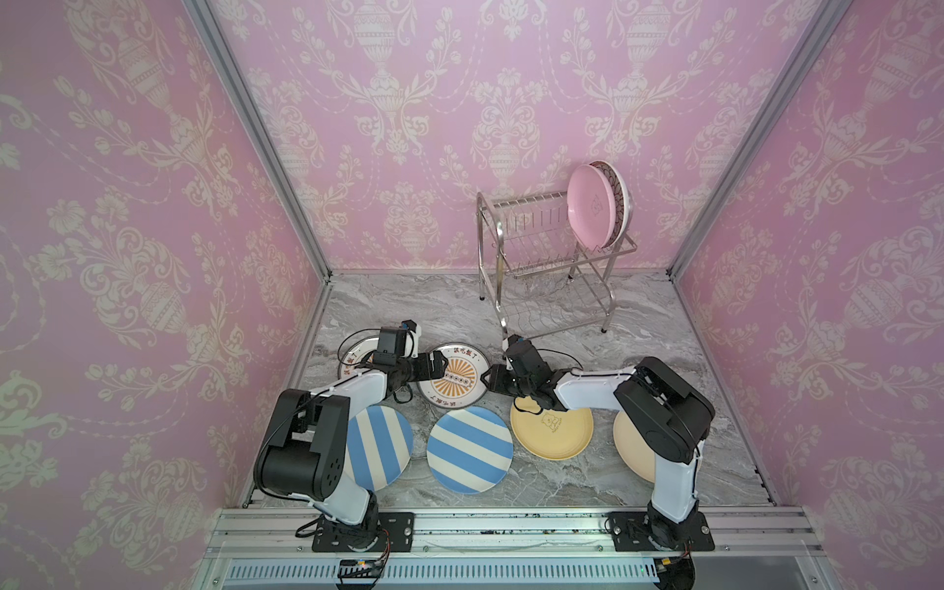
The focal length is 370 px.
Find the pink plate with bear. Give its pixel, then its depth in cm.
(584, 194), 90.5 cm
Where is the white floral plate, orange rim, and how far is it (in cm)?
(622, 193), 76.7 cm
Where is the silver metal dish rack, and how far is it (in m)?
(543, 282), 1.211 m
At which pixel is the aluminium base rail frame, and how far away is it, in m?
(449, 550), 0.736 m
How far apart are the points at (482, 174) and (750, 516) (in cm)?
101.7
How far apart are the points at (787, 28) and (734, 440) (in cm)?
89.4
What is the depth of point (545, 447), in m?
0.860
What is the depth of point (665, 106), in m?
0.857
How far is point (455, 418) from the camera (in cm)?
90.2
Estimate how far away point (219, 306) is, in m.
0.787
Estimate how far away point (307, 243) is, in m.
1.143
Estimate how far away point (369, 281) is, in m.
1.221
